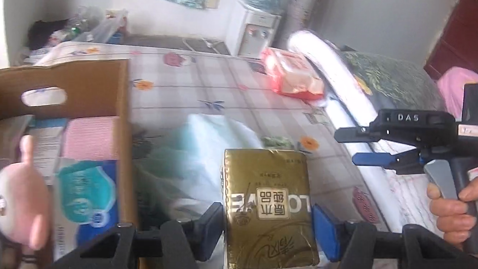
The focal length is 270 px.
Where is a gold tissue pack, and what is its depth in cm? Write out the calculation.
Location: (269, 210)
Opposite edges: (225, 212), (310, 210)
Size in the image = sqrt((310 - 225)^2 + (212 - 210)^2) = 85 px
Real size ≈ 4.5 cm
Distance from the camera = focal length * real size / size in the image = 270 * 4.5 / 85 = 14.3 cm
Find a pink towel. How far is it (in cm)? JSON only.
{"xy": [90, 139], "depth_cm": 31.3}
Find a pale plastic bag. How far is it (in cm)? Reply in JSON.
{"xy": [207, 148], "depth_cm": 27.0}
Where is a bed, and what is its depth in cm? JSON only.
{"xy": [207, 87], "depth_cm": 55.2}
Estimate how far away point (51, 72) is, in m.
0.29
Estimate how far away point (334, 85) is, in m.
0.60
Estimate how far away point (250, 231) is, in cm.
13.2
